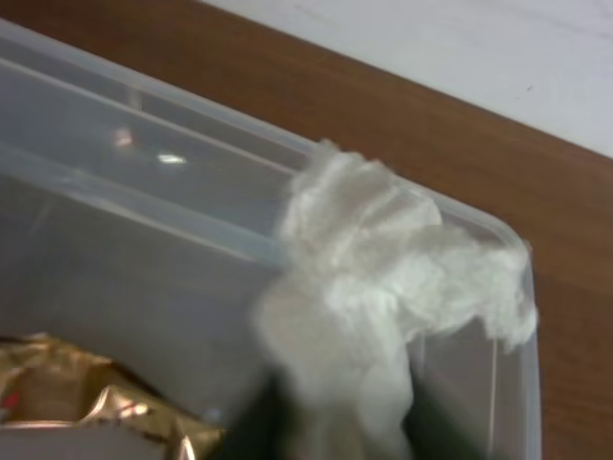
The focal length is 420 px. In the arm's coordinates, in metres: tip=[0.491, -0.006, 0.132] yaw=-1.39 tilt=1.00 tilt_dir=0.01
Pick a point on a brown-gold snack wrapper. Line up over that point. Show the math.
Brown-gold snack wrapper: pixel (30, 382)
Going straight down, the gripper lands at: (272, 425)
Gap right in the image ≈ -0.107 m
Gap up in the image ≈ 0.011 m
Image right, in the arm's axes = (cos(yaw), sin(yaw)) = (cos(-1.39), sin(-1.39)) = (0.180, -0.984)
Image up, in the arm's axes = (-sin(yaw), cos(yaw)) = (0.984, 0.180)
Move = gap right × image right + gap up × image up = -0.107 × (0.180, -0.984) + 0.011 × (0.984, 0.180) = (-0.008, 0.107) m
New position = tip + move = (0.491, -0.006) + (-0.008, 0.107) = (0.483, 0.101) m
Distance to move = √((-0.008)² + 0.107²) = 0.107 m
Lined up to begin with (within 0.02 m)? 0.107 ≥ 0.02, so no
